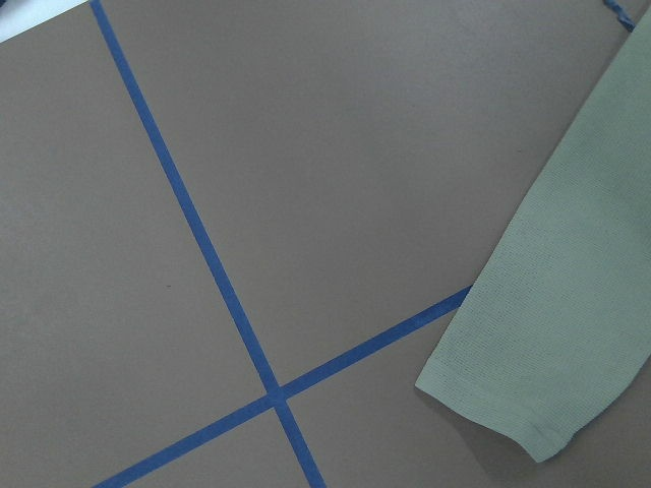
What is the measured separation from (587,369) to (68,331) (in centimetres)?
38.5

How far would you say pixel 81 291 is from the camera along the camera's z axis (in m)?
0.371

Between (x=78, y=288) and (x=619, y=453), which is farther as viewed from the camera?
(x=78, y=288)

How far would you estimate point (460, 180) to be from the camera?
375 mm

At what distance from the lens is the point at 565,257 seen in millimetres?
354

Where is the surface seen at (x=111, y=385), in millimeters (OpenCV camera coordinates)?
(-160, 104, 353)

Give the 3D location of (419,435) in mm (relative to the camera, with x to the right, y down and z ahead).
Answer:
(66, 133, 333)

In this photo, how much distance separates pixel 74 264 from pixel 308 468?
23.9 centimetres

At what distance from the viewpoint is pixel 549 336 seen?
13.44 inches

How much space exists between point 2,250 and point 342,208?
0.912 ft

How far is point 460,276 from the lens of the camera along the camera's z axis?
1.173ft

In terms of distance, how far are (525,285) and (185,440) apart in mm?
273

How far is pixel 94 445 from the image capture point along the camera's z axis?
13.53 inches

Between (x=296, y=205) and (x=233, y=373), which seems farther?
(x=296, y=205)

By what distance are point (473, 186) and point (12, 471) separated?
406 mm

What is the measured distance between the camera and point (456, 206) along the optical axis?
0.370m

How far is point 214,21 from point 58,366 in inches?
12.50

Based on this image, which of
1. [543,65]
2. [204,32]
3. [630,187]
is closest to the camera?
[630,187]

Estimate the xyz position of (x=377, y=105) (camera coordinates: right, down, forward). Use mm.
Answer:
(43, -118, 395)

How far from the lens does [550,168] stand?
0.372 meters

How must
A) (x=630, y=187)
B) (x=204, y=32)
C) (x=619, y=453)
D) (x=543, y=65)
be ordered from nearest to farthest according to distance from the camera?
(x=619, y=453), (x=630, y=187), (x=543, y=65), (x=204, y=32)

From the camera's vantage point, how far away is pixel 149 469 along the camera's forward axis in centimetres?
33.8
